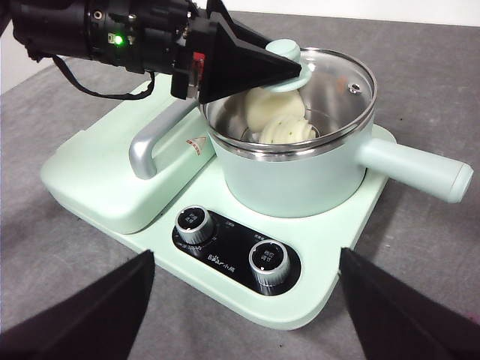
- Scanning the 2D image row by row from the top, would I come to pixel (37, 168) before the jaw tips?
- Yes.
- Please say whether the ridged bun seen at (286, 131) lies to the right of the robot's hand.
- yes
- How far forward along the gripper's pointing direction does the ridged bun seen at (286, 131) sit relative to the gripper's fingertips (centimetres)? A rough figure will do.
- Close to 21 centimetres.
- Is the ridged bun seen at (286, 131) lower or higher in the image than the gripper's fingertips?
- The ridged bun seen at (286, 131) is higher in the image.
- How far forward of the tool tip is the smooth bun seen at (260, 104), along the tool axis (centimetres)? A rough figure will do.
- That'd be 25 centimetres.
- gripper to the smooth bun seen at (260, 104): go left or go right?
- Right, no doubt.
